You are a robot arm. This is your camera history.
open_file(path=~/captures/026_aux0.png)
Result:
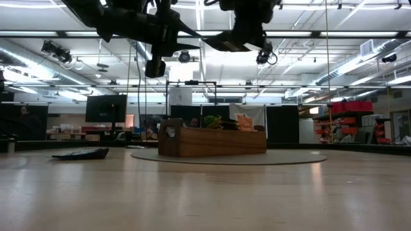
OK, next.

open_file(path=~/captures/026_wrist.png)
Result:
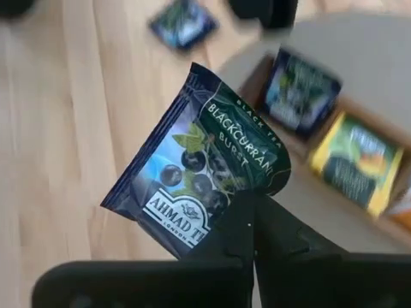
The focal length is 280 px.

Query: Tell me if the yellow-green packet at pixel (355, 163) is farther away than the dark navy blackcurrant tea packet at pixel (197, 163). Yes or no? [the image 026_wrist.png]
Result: yes
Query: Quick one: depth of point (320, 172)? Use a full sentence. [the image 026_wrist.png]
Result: The distance from the camera to point (320, 172) is 8.4 inches.
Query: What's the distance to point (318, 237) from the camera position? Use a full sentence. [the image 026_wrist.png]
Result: Point (318, 237) has a depth from the camera of 2.6 inches.
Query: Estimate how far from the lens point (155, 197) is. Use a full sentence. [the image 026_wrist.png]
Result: The picture puts point (155, 197) at a depth of 4.6 inches.
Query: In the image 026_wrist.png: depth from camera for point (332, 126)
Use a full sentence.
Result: The depth at point (332, 126) is 9.4 inches.
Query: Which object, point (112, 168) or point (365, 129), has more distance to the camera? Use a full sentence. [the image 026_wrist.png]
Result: From the camera's viewpoint, the farther of point (112, 168) and point (365, 129) is point (112, 168).
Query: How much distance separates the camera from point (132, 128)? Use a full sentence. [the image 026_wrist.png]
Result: In camera coordinates, point (132, 128) has a depth of 13.4 inches.
